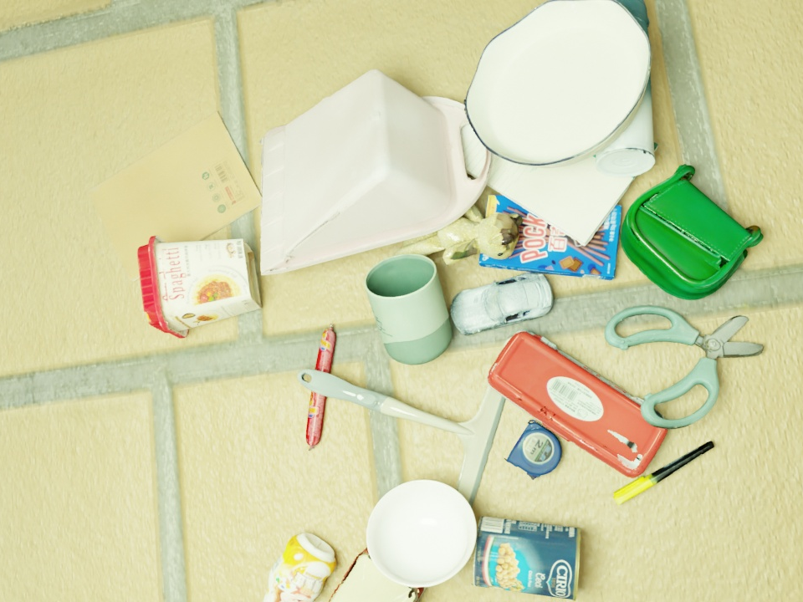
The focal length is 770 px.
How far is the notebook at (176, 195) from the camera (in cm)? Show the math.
Endpoints: (107, 234), (241, 158)
True size: about 20.4 cm
Apparent size = sqrt((241 - 107)^2 + (234 - 158)^2) = 154 px
Distance = focal length * true size / apparent size = 770 * 20.4 / 154 = 102.0 cm
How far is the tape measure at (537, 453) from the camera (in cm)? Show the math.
Endpoints: (551, 431), (524, 471)
True size: about 5.4 cm
Apparent size = sqrt((551 - 524)^2 + (471 - 431)^2) = 48 px
Distance = focal length * true size / apparent size = 770 * 5.4 / 48 = 86.6 cm
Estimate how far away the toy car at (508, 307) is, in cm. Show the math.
Endpoints: (450, 315), (552, 290)
True size: about 12.2 cm
Apparent size = sqrt((552 - 450)^2 + (315 - 290)^2) = 105 px
Distance = focal length * true size / apparent size = 770 * 12.2 / 105 = 89.5 cm
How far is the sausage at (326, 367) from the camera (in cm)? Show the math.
Endpoints: (329, 327), (311, 449)
True size: about 15.0 cm
Apparent size = sqrt((329 - 311)^2 + (449 - 327)^2) = 123 px
Distance = focal length * true size / apparent size = 770 * 15.0 / 123 = 93.9 cm
